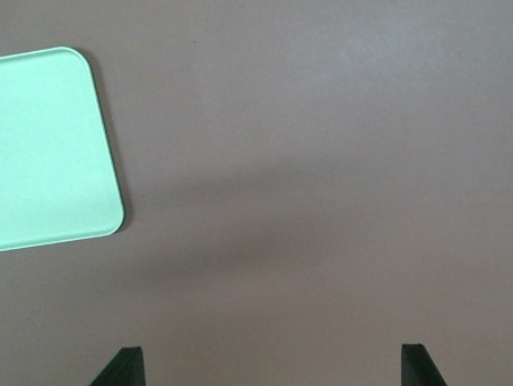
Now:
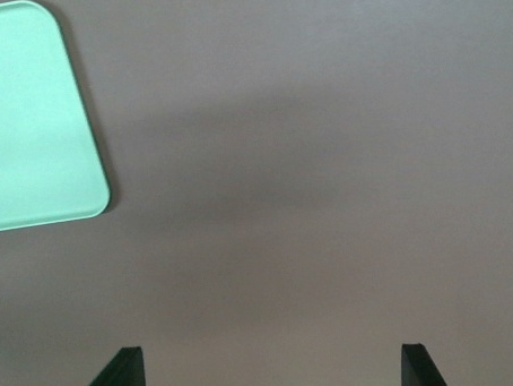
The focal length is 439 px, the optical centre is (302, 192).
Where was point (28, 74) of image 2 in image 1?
[60, 108]
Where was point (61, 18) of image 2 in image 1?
[92, 62]
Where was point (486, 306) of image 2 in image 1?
[468, 322]
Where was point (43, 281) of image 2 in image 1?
[56, 298]
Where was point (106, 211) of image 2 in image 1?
[119, 230]
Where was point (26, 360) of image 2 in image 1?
[32, 378]
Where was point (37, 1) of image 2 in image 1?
[74, 48]
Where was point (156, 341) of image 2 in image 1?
[158, 358]
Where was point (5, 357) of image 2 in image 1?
[12, 375]
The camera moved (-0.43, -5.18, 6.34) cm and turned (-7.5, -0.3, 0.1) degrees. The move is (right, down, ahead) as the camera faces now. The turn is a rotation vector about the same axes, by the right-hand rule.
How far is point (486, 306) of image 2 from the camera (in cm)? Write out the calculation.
Same point in image 1: (468, 322)
Lens distortion: small
With the camera's turn undone = (468, 322) rotated by (7.5, 0.3, -0.1) degrees = (466, 261)
Disparity in y = 261 − 306 = -45 px
Pixels from centre = 261 − 192 = 69 px
Depth = (focal length × move down − pixels from centre × move ahead) / disparity = (439 × (-5.18) − 69 × 6.34) / (-45) = (-2274.02 − 437.46) / (-45) = -2711.48 / (-45) = 60.3 cm
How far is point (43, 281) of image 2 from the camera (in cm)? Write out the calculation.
Same point in image 1: (56, 298)
Lens distortion: small
With the camera's turn undone = (56, 298) rotated by (7.5, 0.3, -0.1) degrees = (65, 239)
Disparity in y = 239 − 281 = -42 px
Pixels from centre = 239 − 192 = 47 px
Depth = (focal length × move down − pixels from centre × move ahead) / disparity = (439 × (-5.18) − 47 × 6.34) / (-42) = (-2274.02 − 297.98) / (-42) = -2572 / (-42) = 61.2 cm
